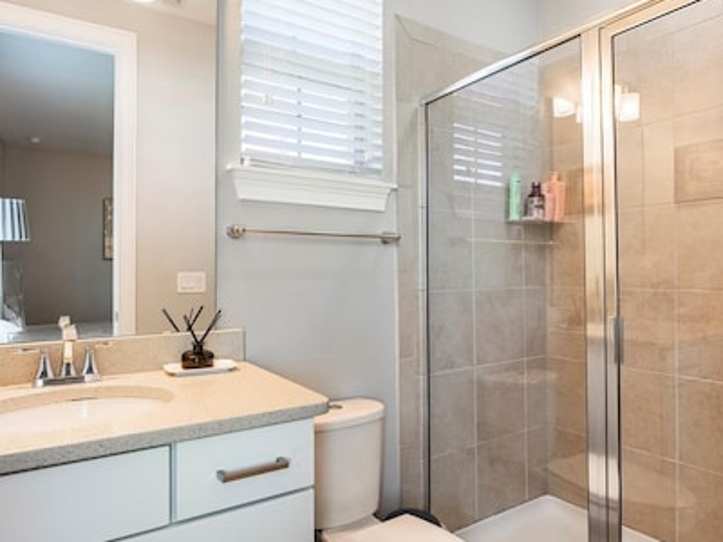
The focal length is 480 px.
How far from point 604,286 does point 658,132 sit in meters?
0.72

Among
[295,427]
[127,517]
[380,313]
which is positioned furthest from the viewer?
[380,313]

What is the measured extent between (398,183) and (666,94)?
1.03 metres

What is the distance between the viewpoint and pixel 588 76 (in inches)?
64.0

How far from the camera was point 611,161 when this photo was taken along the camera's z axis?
5.29 feet

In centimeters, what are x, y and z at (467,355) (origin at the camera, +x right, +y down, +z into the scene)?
(43, 35, 205)

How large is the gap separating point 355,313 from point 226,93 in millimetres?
863

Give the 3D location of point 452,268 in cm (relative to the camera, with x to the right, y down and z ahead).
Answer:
(37, -1, 202)

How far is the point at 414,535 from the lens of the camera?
1363 mm

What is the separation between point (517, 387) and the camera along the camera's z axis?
7.01ft

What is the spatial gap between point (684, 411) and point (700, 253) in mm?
581

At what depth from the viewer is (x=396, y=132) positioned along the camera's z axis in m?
1.88

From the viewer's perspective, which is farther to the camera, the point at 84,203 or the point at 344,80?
the point at 344,80

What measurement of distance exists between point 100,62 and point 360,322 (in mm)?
1157

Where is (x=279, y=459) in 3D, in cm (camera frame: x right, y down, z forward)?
(-17, 38, 97)

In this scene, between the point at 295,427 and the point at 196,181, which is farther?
the point at 196,181

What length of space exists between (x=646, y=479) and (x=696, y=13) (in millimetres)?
1680

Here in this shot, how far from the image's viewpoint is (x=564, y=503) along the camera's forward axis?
1.99 meters

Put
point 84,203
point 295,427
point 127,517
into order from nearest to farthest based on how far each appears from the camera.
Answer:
1. point 127,517
2. point 295,427
3. point 84,203

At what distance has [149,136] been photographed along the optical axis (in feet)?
4.48

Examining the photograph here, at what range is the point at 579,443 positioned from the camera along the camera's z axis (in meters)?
1.85

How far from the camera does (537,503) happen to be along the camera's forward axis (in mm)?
2084

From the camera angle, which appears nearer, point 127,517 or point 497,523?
point 127,517
